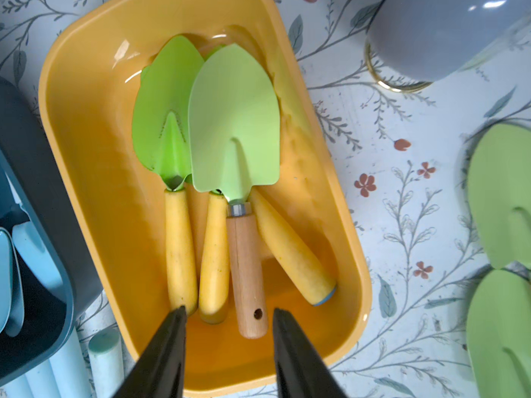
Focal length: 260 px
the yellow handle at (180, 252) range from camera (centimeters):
19.9
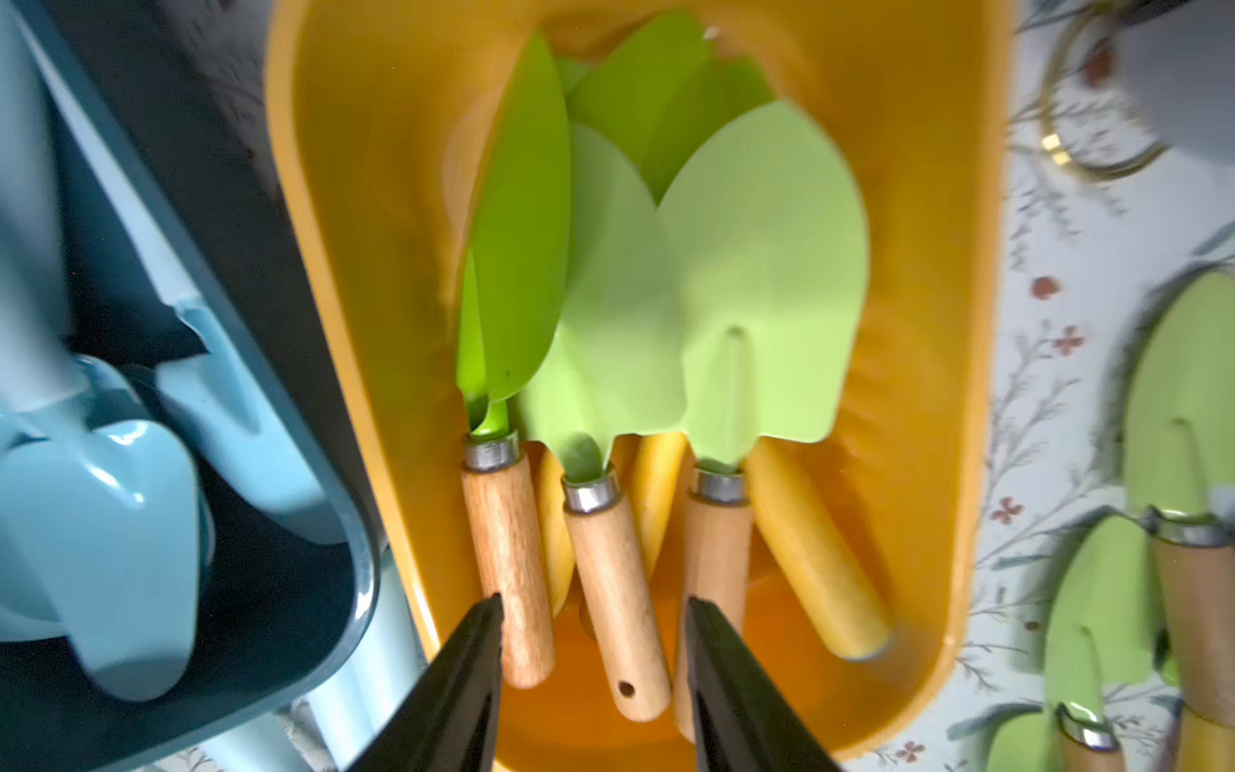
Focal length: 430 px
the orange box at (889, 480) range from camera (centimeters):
14.6
